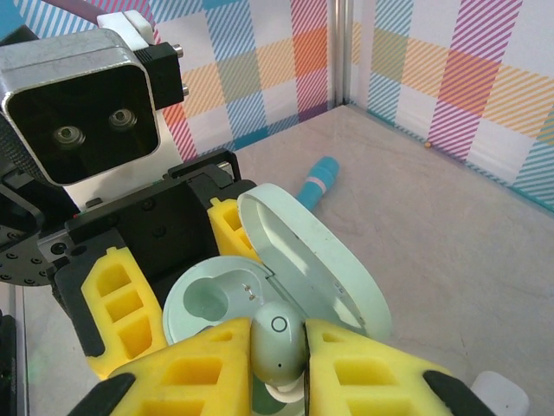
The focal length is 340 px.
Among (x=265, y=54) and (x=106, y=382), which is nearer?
(x=106, y=382)

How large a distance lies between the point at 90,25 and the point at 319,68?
0.47 meters

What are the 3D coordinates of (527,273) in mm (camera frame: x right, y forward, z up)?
(327, 432, -82)

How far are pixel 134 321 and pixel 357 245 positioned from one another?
0.42 m

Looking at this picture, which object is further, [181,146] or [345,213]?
[181,146]

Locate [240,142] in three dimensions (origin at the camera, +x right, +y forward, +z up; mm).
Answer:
(-75, 778, 152)

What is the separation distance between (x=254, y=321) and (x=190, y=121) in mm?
650

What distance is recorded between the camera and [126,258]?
12.2 cm

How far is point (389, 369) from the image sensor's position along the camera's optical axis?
0.07 metres

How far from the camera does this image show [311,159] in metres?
0.66

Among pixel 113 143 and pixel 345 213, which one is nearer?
pixel 113 143

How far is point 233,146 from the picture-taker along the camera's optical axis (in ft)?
2.54

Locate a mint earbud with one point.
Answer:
(279, 342)

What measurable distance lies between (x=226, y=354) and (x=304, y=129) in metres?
0.70

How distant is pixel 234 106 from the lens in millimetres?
717

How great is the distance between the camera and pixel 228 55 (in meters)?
0.65

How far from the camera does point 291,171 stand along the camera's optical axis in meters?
0.64

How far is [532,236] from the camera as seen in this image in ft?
1.55
